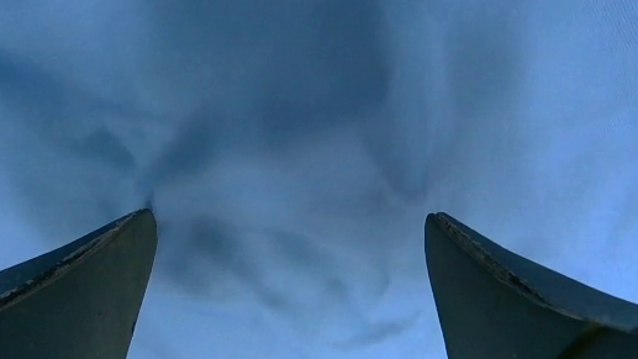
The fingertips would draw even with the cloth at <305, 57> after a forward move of 2.9 cm.
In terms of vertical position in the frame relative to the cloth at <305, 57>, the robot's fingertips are further down.
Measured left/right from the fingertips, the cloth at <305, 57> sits 0.4 cm right.
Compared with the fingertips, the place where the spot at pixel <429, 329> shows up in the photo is lower.
